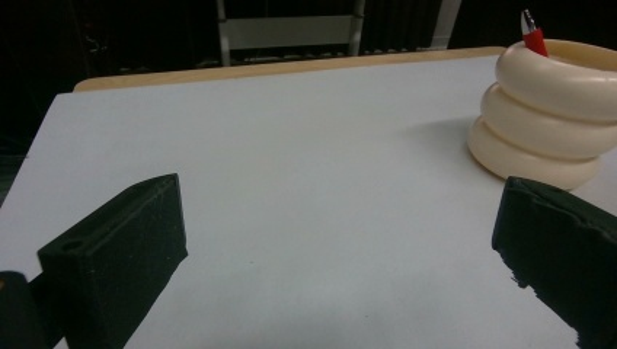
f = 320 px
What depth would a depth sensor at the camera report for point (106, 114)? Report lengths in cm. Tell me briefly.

Seen from the camera, point (106, 114) lies at a depth of 32.7 cm.

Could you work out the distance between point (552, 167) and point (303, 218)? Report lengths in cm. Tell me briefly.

The vector from point (552, 167) to point (303, 218) has a length of 19.8 cm.

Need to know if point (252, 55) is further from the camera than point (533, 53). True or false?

True

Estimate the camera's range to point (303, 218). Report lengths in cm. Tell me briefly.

Point (303, 218) appears at a camera distance of 22.6 cm.

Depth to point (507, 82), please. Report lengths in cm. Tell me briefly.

The camera sees point (507, 82) at a depth of 24.2 cm.

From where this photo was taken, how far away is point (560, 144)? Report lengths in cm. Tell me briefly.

Point (560, 144) lies at roughly 23.1 cm from the camera.

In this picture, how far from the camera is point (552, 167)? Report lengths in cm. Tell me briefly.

Along the camera's viewing axis, point (552, 167) is 24.4 cm out.

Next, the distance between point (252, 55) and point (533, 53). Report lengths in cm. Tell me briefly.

The real-world distance between point (252, 55) and point (533, 53) is approximately 180.7 cm.

